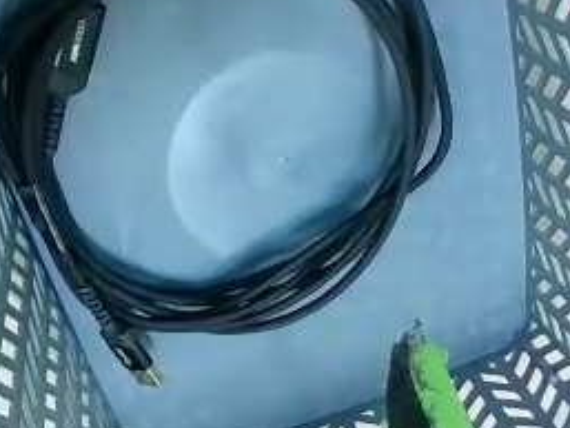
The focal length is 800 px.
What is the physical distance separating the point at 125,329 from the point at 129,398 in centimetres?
4.9

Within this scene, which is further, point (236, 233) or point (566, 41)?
point (236, 233)

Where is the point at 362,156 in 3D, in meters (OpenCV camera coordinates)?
(0.030, -0.022, 0.311)

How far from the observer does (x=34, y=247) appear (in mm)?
292

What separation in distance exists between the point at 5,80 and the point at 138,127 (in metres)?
0.051

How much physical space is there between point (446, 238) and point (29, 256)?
6.81 inches

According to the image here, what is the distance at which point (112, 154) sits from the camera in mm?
284

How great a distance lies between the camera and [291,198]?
0.312m

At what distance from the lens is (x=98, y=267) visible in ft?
0.975

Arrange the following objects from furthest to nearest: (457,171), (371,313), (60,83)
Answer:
(371,313) → (457,171) → (60,83)

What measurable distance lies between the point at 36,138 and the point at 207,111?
6.3 cm

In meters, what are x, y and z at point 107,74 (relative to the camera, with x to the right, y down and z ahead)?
(-0.061, -0.048, 0.269)

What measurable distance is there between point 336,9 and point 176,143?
0.246ft

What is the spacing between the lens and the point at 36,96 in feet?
0.827

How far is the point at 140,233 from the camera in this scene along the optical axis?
11.92 inches

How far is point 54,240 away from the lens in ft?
0.921

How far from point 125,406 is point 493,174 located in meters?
0.187

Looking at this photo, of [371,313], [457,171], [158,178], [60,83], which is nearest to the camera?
[60,83]

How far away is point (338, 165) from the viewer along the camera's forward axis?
1.017 feet

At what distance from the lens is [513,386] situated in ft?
1.194

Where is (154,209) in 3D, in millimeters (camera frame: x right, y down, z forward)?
(-49, -1, 299)

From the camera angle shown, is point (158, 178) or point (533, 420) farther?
point (533, 420)
